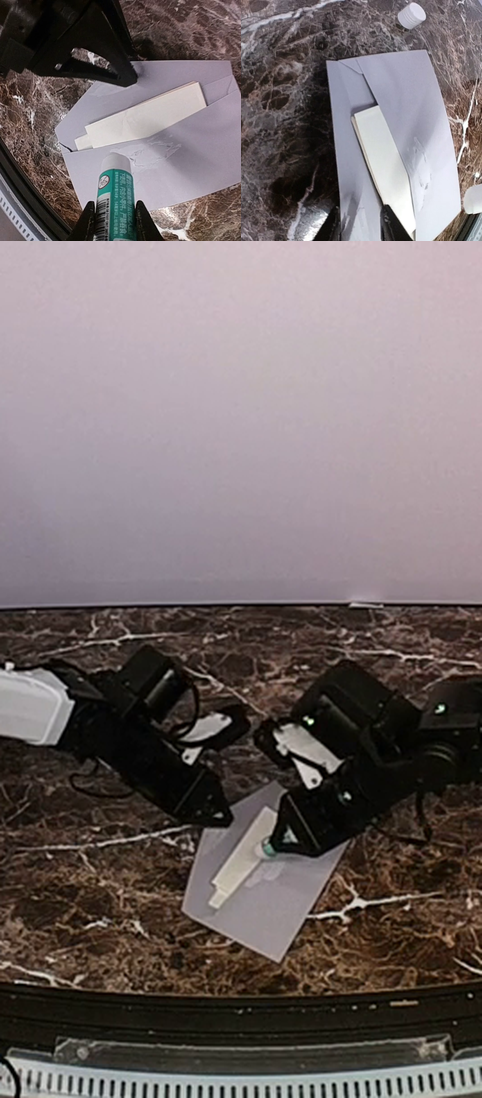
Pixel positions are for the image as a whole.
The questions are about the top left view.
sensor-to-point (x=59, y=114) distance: 22 cm.
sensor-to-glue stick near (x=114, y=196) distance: 9 cm.
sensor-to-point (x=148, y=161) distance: 18 cm.
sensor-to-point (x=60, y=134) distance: 21 cm.
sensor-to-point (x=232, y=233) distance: 15 cm.
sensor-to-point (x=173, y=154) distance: 17 cm.
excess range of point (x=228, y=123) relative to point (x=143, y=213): 8 cm.
